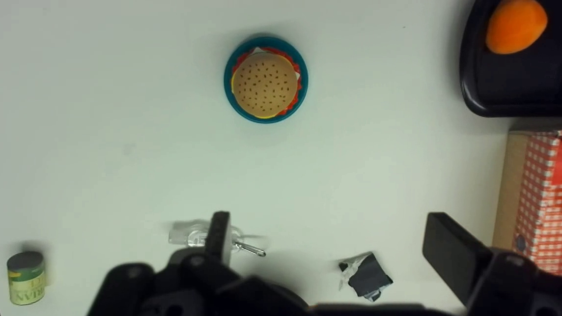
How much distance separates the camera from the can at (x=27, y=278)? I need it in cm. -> 49.8 cm
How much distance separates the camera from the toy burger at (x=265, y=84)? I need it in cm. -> 36.2 cm
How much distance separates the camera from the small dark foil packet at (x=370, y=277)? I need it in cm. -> 51.9 cm
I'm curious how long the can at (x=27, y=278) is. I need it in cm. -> 7.5 cm
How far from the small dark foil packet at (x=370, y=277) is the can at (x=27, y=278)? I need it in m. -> 0.480 m
